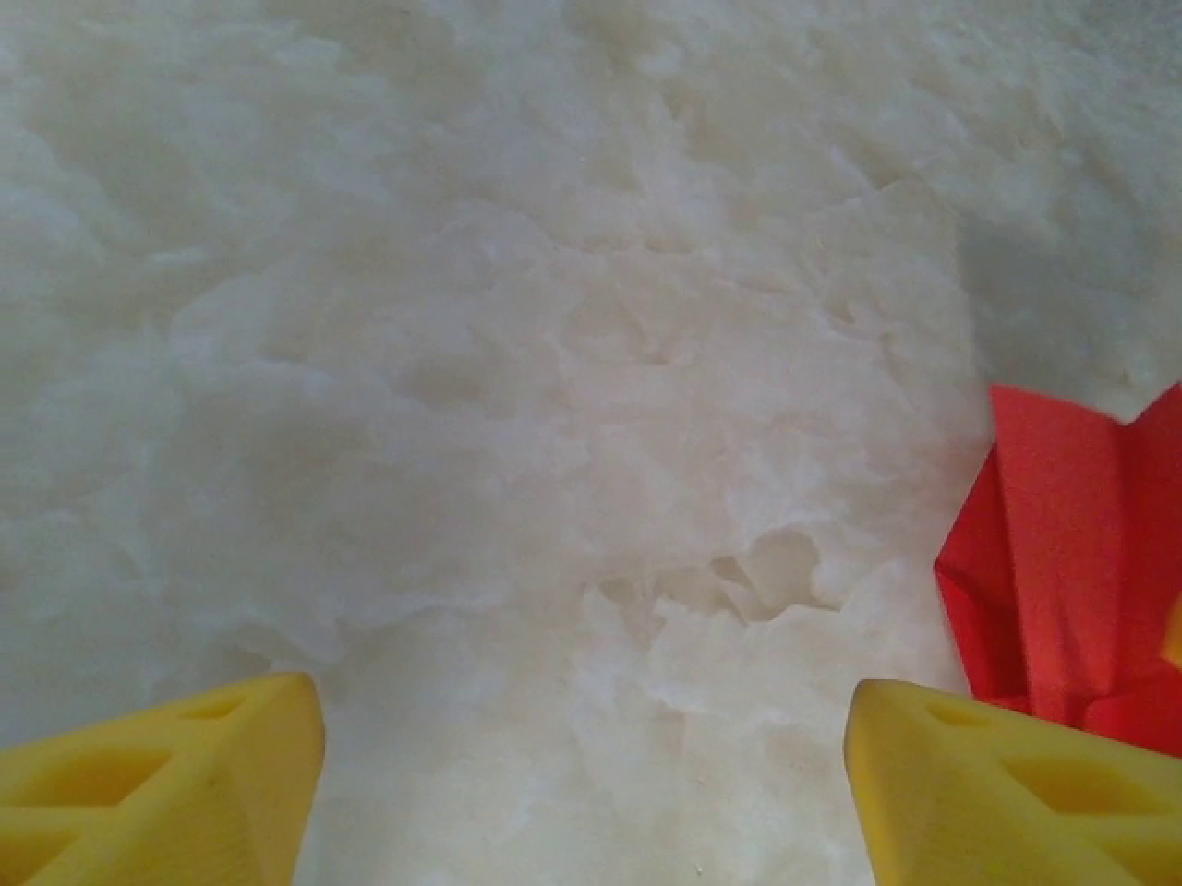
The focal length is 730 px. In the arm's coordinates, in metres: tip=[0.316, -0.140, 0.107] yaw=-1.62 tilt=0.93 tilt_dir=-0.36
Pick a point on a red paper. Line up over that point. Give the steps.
Red paper: pixel (1061, 558)
Where the gripper would land: (435, 735)
Offset right in the picture ≈ 0.188 m
Offset up in the picture ≈ 0.054 m
Picture right, in the arm's axes = (cos(yaw), sin(yaw)) = (cos(-1.62), sin(-1.62)) = (-0.049, -0.999)
Picture up, in the arm's axes = (-sin(yaw), cos(yaw)) = (0.999, -0.049)
Move = offset right · picture right + offset up · picture up = 0.188 · (-0.049, -0.999) + 0.054 · (0.999, -0.049) = (0.045, -0.190) m
Goal = tip + move = (0.316, -0.140) + (0.045, -0.190) = (0.361, -0.330) m
Length of the move = √(0.045² + (-0.190)²) = 0.195 m
Lined up before the move (within 0.02 m)? 0.195 ≥ 0.02, so no
